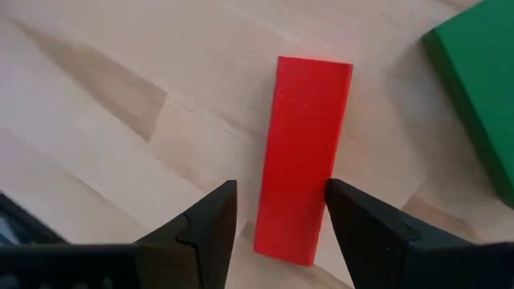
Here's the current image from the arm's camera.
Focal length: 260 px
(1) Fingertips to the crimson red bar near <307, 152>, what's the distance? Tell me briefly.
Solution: Straight-line range from the fingertips to the crimson red bar near <307, 152>: 1.7 centimetres.
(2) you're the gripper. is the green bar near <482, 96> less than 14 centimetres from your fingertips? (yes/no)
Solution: yes
